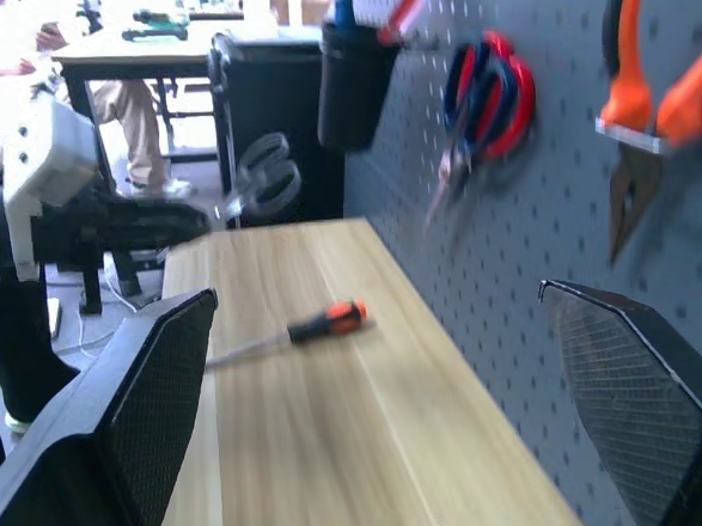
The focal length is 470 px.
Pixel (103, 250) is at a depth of 28.8cm.
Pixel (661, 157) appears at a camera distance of 20.7cm.
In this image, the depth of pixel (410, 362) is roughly 44.9cm.
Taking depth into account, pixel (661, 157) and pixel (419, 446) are 26.4cm apart.
